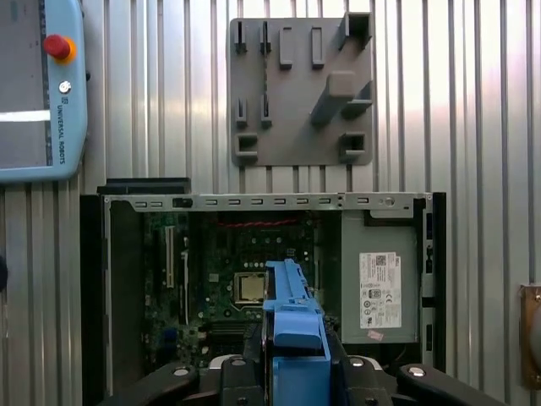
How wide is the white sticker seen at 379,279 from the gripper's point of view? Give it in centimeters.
4.2 centimeters.
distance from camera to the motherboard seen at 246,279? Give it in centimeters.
47.5 centimeters.
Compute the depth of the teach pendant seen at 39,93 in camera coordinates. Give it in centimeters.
45.5 centimeters.
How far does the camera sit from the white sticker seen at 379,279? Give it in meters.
0.342 meters.
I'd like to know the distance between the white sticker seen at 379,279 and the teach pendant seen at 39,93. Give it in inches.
19.7 inches.
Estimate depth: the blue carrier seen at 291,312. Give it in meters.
0.139 meters.
